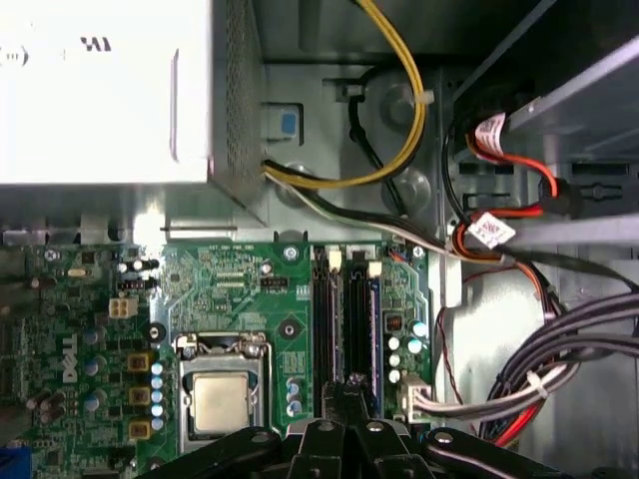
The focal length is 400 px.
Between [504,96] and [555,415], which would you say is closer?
[504,96]

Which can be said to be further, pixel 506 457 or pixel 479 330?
pixel 479 330

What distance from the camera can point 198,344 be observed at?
0.217m

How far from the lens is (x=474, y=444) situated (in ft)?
0.337

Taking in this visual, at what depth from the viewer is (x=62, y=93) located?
81 millimetres

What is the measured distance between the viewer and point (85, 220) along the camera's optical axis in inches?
6.74

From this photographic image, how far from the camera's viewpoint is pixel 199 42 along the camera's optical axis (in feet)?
0.271

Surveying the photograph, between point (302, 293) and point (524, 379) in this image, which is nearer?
point (524, 379)

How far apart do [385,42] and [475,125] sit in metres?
0.071

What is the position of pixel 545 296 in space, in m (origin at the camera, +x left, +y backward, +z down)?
(-0.112, -0.194, 0.026)

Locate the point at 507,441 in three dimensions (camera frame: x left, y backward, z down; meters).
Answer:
(-0.085, -0.176, 0.088)

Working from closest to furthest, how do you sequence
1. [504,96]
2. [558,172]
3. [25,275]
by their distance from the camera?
[504,96] → [25,275] → [558,172]

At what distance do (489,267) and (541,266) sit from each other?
0.128 feet

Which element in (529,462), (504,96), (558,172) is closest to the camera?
(529,462)

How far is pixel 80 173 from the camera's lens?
82 millimetres

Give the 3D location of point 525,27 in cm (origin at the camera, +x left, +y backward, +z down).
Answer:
(-8.4, -15.8, -8.8)

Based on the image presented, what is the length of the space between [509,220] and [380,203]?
7.7 cm

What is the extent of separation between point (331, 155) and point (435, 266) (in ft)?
0.299

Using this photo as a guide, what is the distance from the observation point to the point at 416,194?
0.239 m

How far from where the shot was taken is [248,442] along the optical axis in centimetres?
10.5

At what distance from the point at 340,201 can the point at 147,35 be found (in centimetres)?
16.2

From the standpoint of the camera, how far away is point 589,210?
239mm

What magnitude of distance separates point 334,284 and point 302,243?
3.0 cm
